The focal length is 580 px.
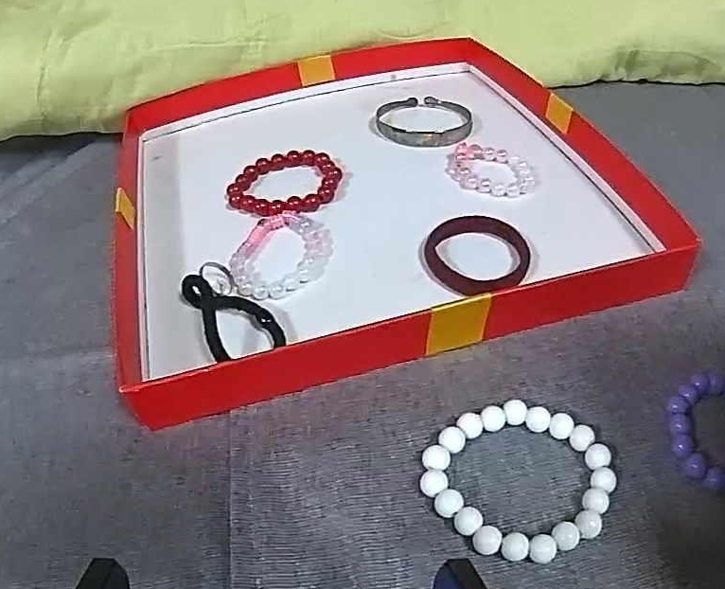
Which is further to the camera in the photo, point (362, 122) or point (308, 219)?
point (362, 122)

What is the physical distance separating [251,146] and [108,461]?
232 millimetres

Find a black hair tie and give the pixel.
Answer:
(231, 319)

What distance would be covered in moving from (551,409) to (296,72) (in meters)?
0.306

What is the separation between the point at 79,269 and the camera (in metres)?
0.299

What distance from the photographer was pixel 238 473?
0.664ft

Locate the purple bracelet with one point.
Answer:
(695, 422)

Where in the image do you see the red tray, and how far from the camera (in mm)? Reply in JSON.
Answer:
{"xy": [410, 337], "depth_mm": 226}

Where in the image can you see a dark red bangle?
(477, 256)

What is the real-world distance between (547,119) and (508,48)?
0.368 feet

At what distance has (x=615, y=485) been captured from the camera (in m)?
0.183

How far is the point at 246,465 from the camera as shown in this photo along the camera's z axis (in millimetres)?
206

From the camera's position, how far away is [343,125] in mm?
377

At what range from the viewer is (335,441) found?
0.211m

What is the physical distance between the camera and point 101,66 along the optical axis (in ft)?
1.164

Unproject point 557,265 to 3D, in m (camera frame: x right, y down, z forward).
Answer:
(0.094, -0.017, 0.269)

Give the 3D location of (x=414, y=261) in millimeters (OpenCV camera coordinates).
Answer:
(25, -16, 276)

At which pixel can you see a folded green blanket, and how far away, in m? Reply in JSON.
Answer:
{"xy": [238, 25], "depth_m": 0.380}

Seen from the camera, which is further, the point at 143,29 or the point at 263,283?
the point at 143,29

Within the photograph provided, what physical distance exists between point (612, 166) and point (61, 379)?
0.305m

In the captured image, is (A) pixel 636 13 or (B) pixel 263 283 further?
(A) pixel 636 13

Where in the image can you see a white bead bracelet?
(518,481)

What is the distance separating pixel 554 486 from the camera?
19.1 cm
